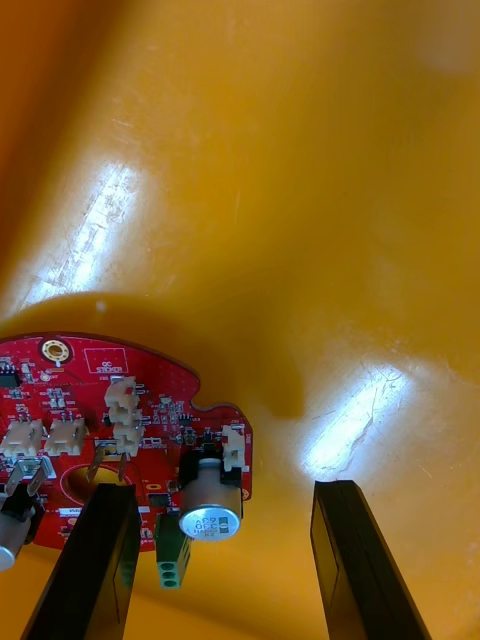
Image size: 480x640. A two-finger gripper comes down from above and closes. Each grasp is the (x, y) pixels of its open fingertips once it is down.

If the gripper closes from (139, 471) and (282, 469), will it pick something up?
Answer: Yes

